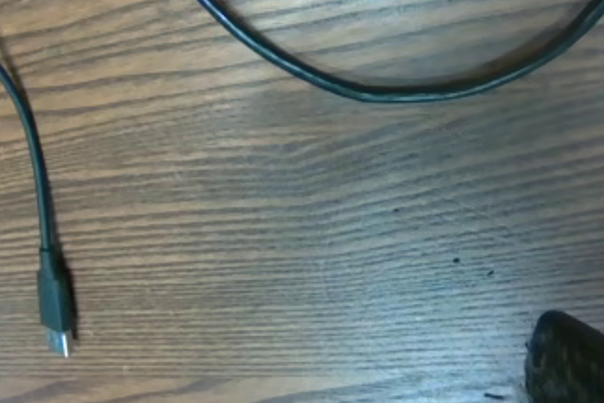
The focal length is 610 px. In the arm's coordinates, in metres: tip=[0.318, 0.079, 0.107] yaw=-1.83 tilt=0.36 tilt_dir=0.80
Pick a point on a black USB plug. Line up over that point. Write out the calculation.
Black USB plug: at (58, 314)
Spot straight below the gripper: (347, 139)
Gap right in the picture ≈ -0.116 m
Gap up in the picture ≈ -0.088 m
Picture right, in the arm's axes = (cos(yaw), sin(yaw)) = (cos(-1.83), sin(-1.83)) = (-0.256, -0.967)
Picture up, in the arm's axes = (-sin(yaw), cos(yaw)) = (0.967, -0.256)
Move = gap right · picture right + gap up · picture up = -0.116 · (-0.256, -0.967) + (-0.088) · (0.967, -0.256) = (-0.055, 0.135) m
New position = tip + move = (0.318, 0.079) + (-0.055, 0.135) = (0.263, 0.214) m
Distance to move = √((-0.055)² + 0.135²) = 0.146 m
Already lined up (within 0.02 m)? 0.146 ≥ 0.02, so no
